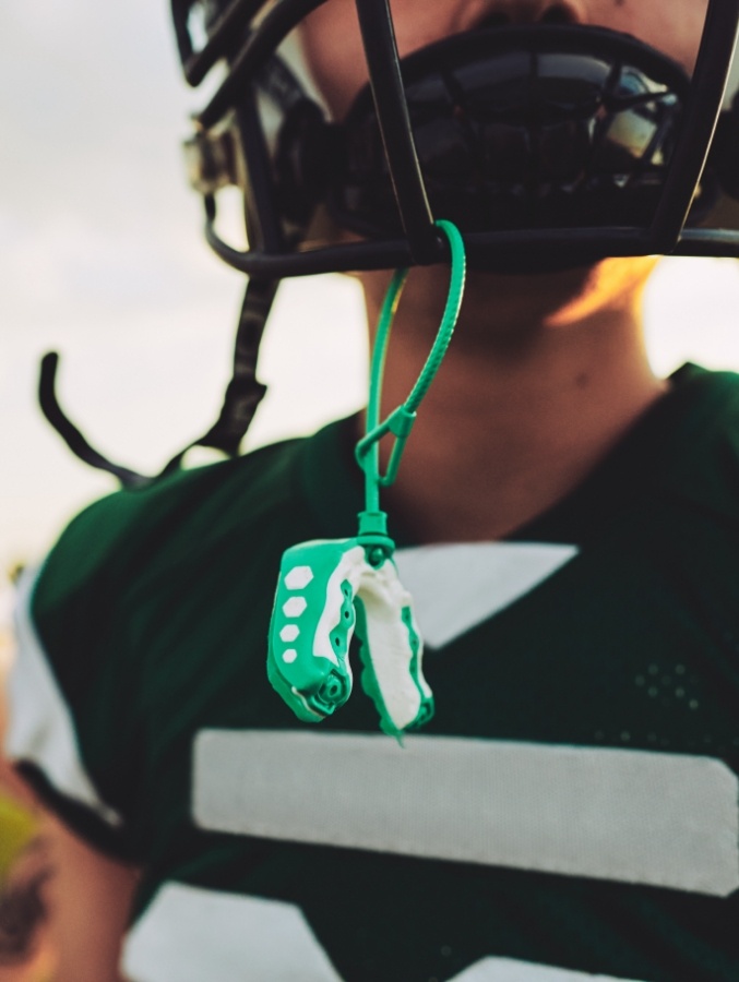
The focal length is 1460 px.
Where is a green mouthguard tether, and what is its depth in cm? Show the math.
Position in the image: (359, 566)
Edges: (329, 715), (438, 222)
Span in the image = √((438 - 329)² + (715 - 222)²) = 505 px
True span ≈ 16.0 cm
Depth = focal length × true span / span in the image = 1460 × 16.0 / 505 = 46.3 cm
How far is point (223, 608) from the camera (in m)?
0.663
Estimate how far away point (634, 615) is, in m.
0.580
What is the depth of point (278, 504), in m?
0.674
